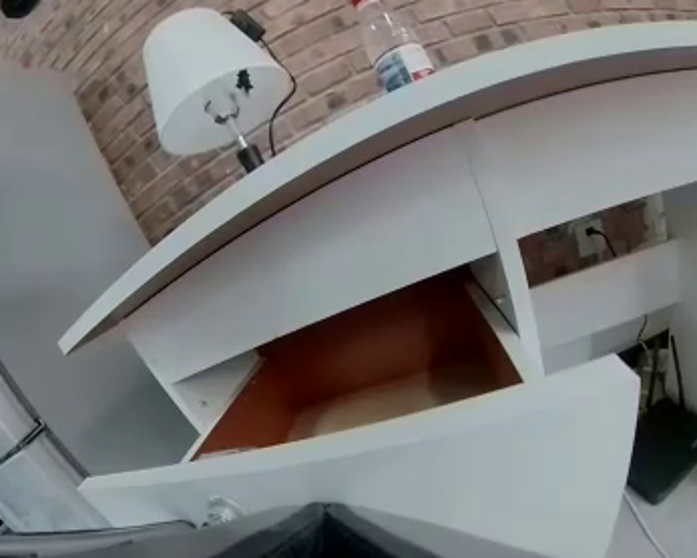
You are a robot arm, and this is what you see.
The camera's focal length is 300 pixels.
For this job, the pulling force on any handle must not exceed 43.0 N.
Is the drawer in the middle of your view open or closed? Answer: It is open.
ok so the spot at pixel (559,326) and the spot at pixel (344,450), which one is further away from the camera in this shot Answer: the spot at pixel (559,326)
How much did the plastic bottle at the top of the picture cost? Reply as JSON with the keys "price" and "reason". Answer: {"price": null, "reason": "The photo does not show what the bottle cost, so I can't tell."}
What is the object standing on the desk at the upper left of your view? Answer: It is a table lamp with a white shade.
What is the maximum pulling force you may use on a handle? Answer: 43.0 N
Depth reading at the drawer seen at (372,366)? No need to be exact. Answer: ~353 millimeters
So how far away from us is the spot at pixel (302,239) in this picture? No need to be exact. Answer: ~196 millimeters
